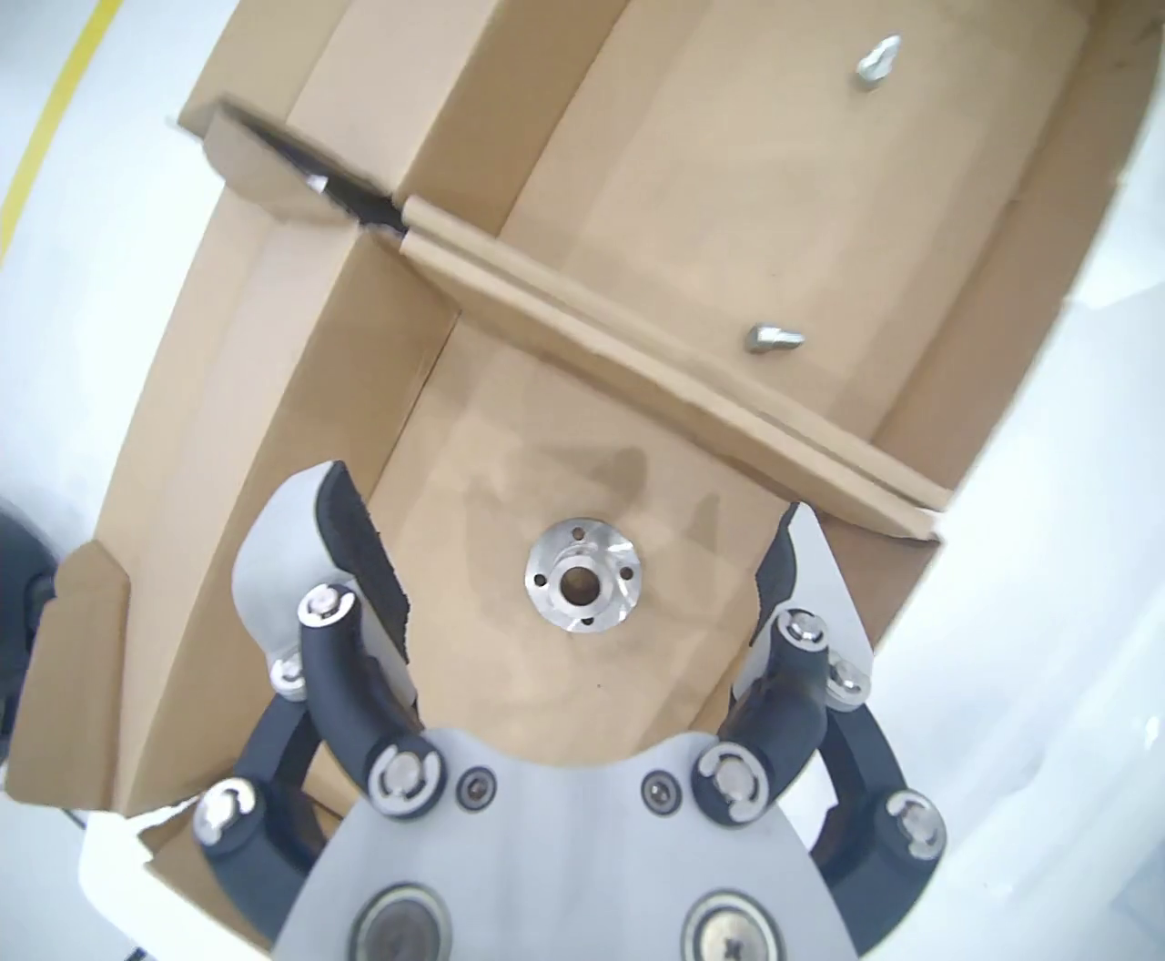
Any idea how wide the round metal flange at (x=584, y=571) is? 5.7 cm
